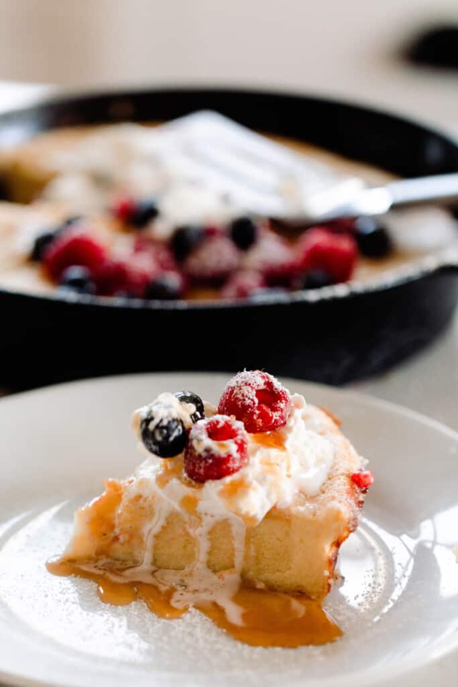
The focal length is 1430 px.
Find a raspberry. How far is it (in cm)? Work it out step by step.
Position in the image: (256, 401)
Opposite edges: (225, 388), (288, 414)
Size in pixels = √((288 − 225)² + (414 − 388)²) = 68 px
True size ≈ 2.0 cm
Distance = focal length × true size / size in pixels = 1430 × 2.0 / 68 = 42.1 cm
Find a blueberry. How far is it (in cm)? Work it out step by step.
Position in the image: (163, 431)
Opposite edges: (151, 405), (173, 457)
Size in pixels = √((173 − 151)² + (457 − 405)²) = 56 px
True size ≈ 1.6 cm
Distance = focal length × true size / size in pixels = 1430 × 1.6 / 56 = 40.9 cm
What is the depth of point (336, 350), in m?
0.537
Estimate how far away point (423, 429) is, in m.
0.461
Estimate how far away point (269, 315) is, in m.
0.512
